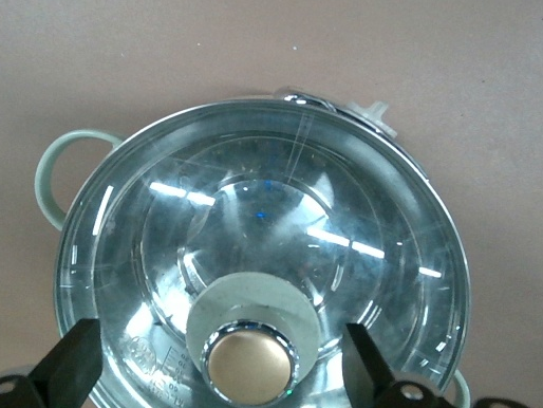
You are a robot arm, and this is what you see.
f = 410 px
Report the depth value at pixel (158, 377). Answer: 269 mm.
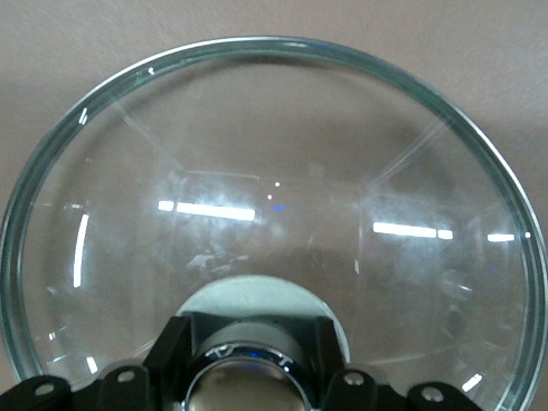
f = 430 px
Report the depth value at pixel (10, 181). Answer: 213 mm.
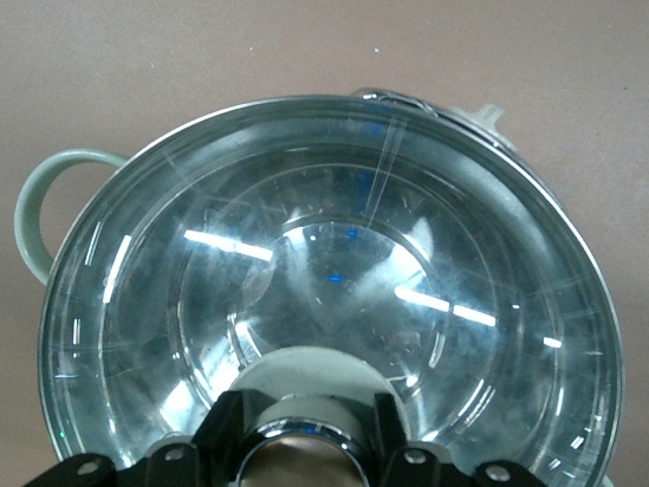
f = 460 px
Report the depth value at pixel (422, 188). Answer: 227 mm.
